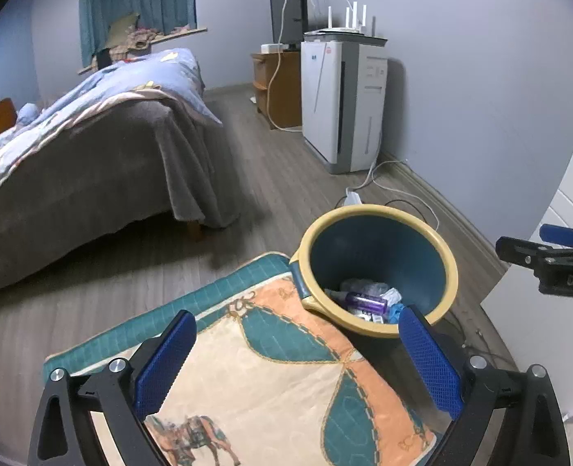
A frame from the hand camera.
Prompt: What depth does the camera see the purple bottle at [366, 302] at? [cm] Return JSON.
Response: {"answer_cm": 48.6}

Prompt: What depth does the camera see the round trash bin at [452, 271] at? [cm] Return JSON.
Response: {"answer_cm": 33.0}

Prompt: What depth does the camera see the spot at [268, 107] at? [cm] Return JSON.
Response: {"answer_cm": 138.6}

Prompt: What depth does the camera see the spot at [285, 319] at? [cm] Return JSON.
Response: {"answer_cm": 32.8}

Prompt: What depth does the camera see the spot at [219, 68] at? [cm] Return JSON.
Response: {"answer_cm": 244.7}

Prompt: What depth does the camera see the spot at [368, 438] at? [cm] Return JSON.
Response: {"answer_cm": 19.8}

